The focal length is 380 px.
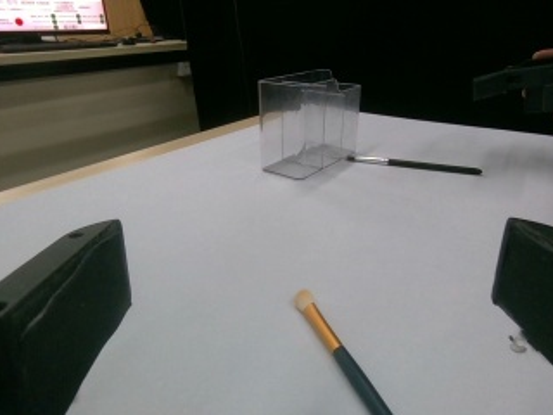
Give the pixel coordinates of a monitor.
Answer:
[19,16]

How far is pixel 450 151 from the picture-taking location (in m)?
0.492

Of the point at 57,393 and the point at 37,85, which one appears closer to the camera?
the point at 57,393

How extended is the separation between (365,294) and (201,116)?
54.84 inches

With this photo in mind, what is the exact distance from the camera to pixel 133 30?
191.4cm

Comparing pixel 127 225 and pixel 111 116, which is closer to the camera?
pixel 127 225

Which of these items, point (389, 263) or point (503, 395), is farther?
point (389, 263)

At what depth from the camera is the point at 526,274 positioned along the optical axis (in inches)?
3.10

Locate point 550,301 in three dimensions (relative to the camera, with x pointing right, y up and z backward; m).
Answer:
(0.053, -0.018, -0.073)

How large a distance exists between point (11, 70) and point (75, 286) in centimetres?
114.8

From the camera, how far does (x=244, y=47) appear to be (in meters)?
1.402

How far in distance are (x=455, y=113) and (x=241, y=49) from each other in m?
0.824

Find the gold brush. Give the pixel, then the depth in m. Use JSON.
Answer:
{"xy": [339, 348], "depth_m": 0.193}

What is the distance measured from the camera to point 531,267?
0.077 m

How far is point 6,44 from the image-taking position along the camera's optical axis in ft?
4.778

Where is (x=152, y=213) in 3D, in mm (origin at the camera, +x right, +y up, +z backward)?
(-114, -6, -345)

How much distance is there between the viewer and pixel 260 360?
0.635ft

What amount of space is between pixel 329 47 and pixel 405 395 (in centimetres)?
109.7

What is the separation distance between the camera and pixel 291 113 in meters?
0.384
